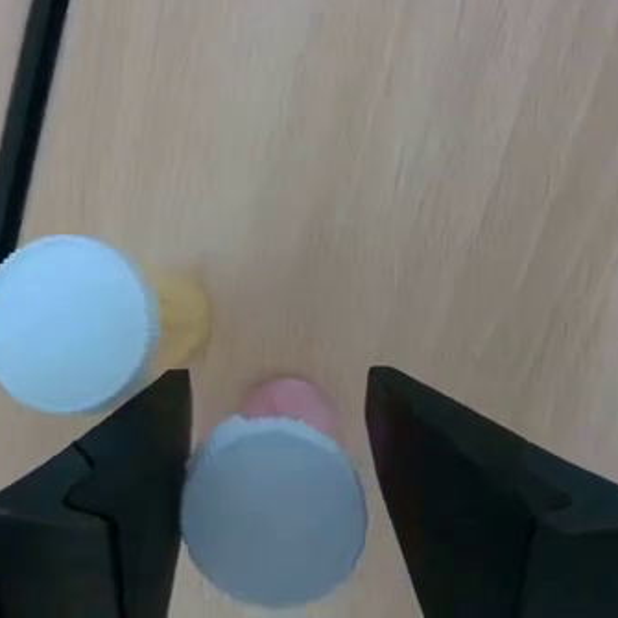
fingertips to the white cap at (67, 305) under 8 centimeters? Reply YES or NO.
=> YES
